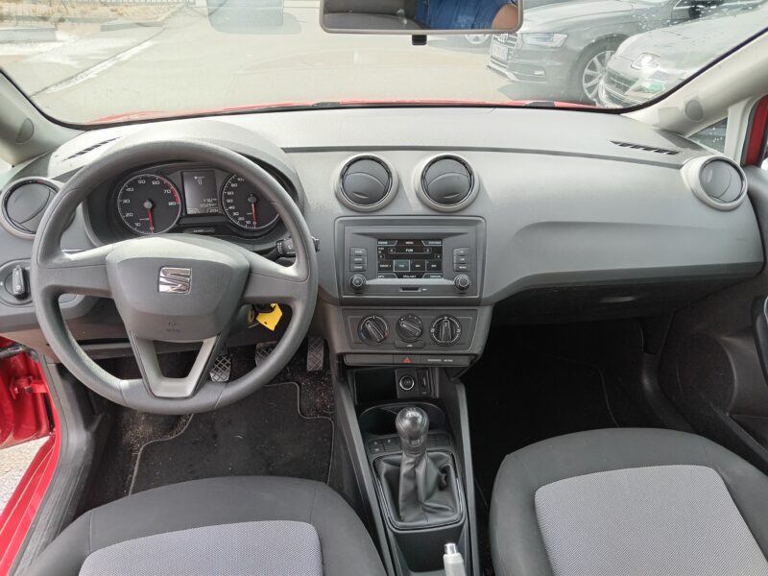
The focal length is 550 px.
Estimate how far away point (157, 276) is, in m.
0.716
